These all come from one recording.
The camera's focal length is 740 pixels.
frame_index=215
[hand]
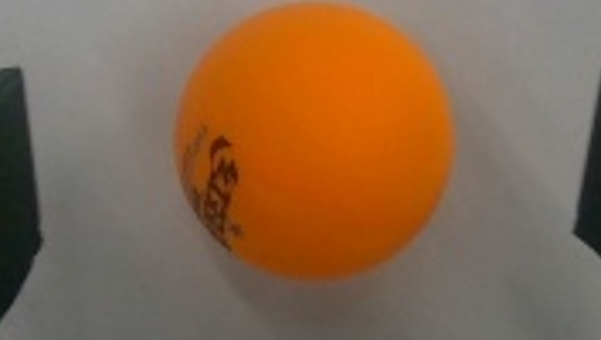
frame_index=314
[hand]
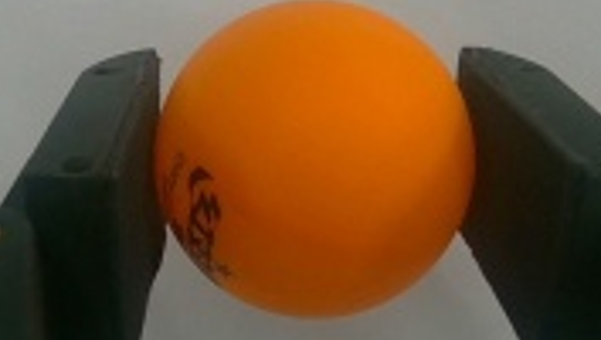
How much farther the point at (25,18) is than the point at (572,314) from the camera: 6.6 cm.
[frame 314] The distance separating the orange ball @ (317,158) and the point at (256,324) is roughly 7.9 cm.
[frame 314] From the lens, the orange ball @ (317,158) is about 7.9 cm away.
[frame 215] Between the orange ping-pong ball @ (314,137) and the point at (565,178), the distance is 6.1 cm.
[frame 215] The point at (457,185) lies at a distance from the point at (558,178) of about 1.8 cm.
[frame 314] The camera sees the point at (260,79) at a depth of 8.3 cm.
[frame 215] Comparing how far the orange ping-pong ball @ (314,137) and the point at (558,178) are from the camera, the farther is the point at (558,178).
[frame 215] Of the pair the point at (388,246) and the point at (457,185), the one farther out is the point at (457,185).
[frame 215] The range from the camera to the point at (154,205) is 12.9 cm.
